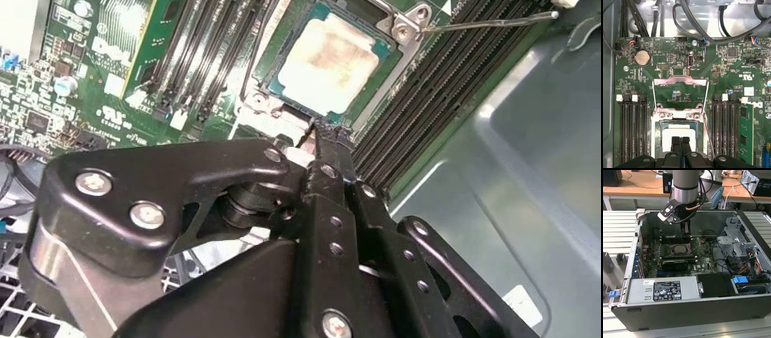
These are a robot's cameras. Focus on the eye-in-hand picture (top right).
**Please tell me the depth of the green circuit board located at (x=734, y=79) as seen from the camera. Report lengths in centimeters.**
~22.9cm

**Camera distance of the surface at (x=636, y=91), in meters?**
~0.221m

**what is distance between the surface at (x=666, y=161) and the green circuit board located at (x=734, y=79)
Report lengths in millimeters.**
~158mm

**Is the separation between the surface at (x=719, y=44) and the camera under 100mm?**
no

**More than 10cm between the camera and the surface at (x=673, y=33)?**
yes

